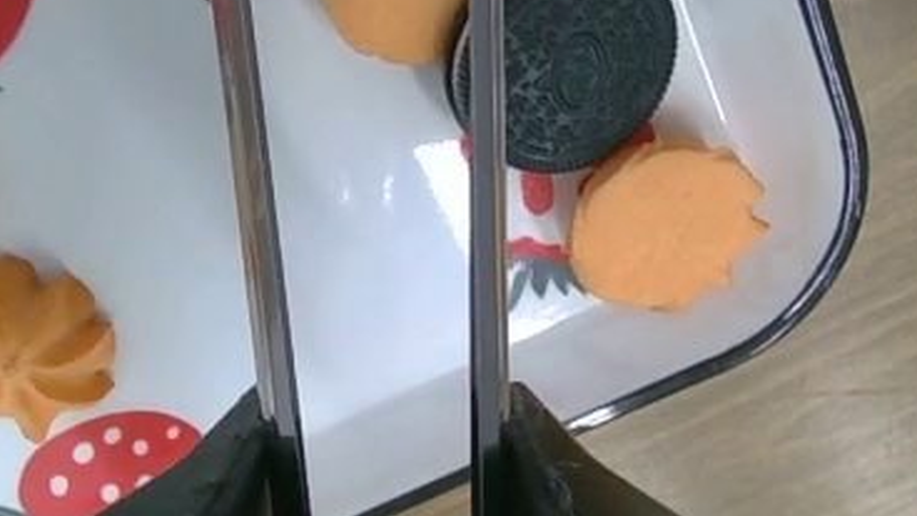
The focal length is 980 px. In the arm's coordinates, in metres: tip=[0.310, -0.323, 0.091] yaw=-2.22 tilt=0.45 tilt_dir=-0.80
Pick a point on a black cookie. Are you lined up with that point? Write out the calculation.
Black cookie: pixel (561, 56)
Going straight down, the gripper lands at: (368, 221)
Gap right in the picture ~ 0.036 m
Gap up in the picture ~ 0.041 m
Picture right, in the arm's axes = (cos(yaw), sin(yaw)) = (cos(-2.22), sin(-2.22)) = (-0.605, -0.797)
Picture up, in the arm's axes = (-sin(yaw), cos(yaw)) = (0.797, -0.605)
Move = gap right * picture right + gap up * picture up = 0.036 * (-0.605, -0.797) + 0.041 * (0.797, -0.605) = (0.011, -0.053) m
New position = tip + move = (0.310, -0.323) + (0.011, -0.053) = (0.321, -0.376) m
Distance to move = sqrt(0.011**2 + (-0.053)**2) = 0.054 m
Lined up (within 0.02 m)? 0.054 >= 0.02, so no
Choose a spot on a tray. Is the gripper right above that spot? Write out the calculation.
Tray: pixel (793, 56)
Going straight down, the gripper lands at: (368, 221)
Gap right in the picture ~ 0.086 m
Gap up in the picture ~ 0.037 m
Picture right, in the arm's axes = (cos(yaw), sin(yaw)) = (cos(-2.22), sin(-2.22)) = (-0.605, -0.797)
Picture up, in the arm's axes = (-sin(yaw), cos(yaw)) = (0.797, -0.605)
Move = gap right * picture right + gap up * picture up = 0.086 * (-0.605, -0.797) + 0.037 * (0.797, -0.605) = (-0.023, -0.091) m
New position = tip + move = (0.310, -0.323) + (-0.023, -0.091) = (0.287, -0.414) m
Distance to move = sqrt((-0.023)**2 + (-0.091)**2) = 0.094 m
Lined up (within 0.02 m)? 0.094 >= 0.02, so no
